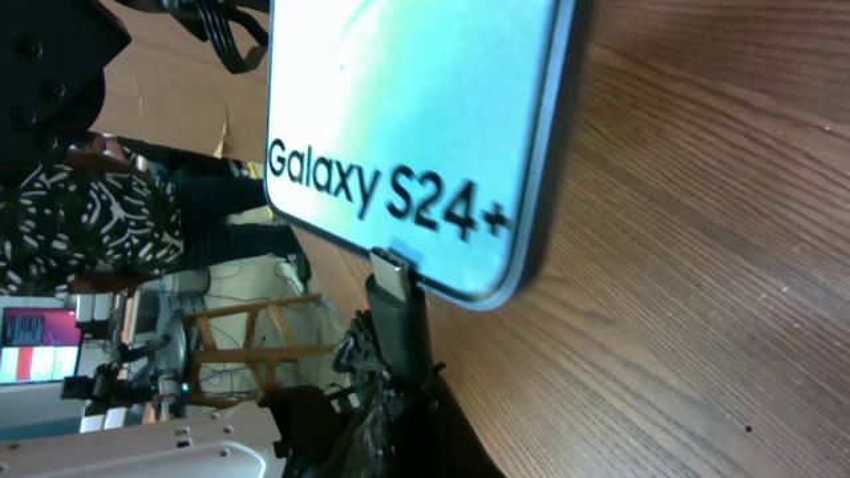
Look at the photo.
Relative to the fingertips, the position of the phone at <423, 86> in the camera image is higher.
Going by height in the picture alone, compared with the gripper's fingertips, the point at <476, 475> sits lower.
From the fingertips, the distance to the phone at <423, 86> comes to 65mm.
